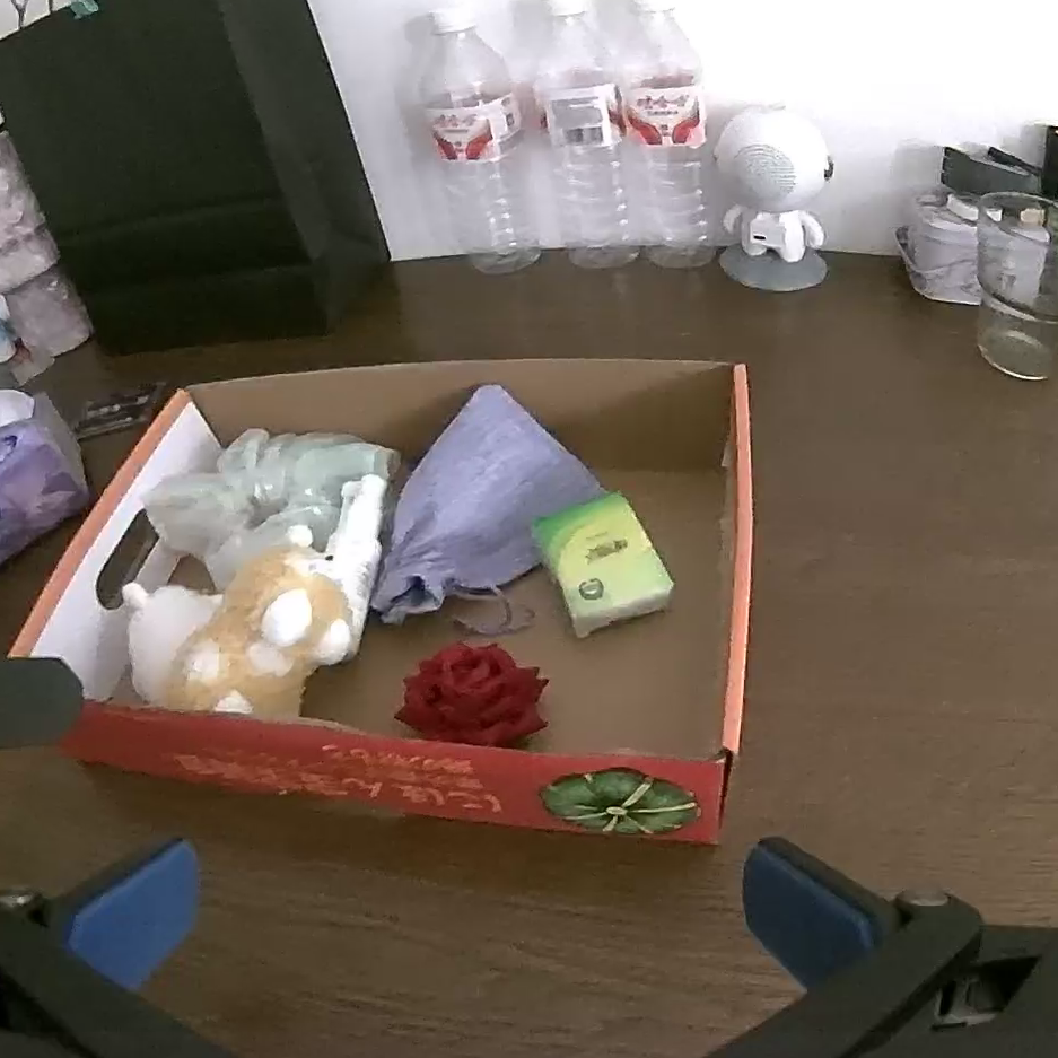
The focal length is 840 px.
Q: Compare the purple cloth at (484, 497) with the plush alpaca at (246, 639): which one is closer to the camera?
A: The nearer one is the plush alpaca.
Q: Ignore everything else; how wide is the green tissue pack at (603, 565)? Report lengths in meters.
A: It measures about 0.050 m.
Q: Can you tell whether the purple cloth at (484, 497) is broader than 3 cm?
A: Yes.
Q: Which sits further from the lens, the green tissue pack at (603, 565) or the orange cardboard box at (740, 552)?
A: It would be the green tissue pack.
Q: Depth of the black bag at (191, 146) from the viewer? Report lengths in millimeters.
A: 515 mm or so.
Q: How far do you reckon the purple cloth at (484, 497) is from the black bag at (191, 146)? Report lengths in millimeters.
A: Estimated: 377 mm.
